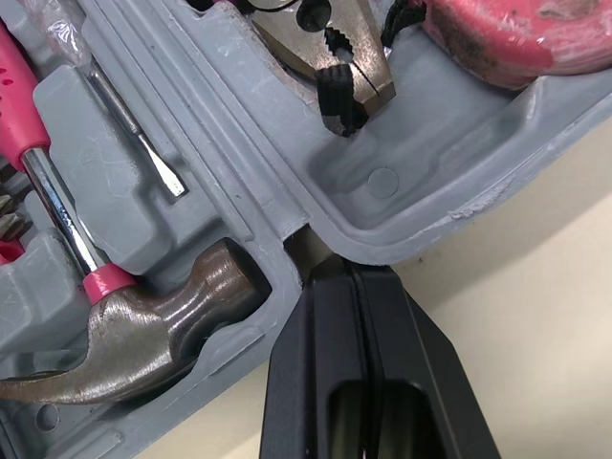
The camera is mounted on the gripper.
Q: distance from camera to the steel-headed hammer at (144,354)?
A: around 9.5 centimetres
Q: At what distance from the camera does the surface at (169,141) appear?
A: around 10.2 centimetres
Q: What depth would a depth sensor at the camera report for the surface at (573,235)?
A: around 9.2 centimetres
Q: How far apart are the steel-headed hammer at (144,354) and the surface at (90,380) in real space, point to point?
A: around 1.6 centimetres
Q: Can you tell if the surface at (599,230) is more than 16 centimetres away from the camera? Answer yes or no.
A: no
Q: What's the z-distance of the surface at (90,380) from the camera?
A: around 9.6 centimetres
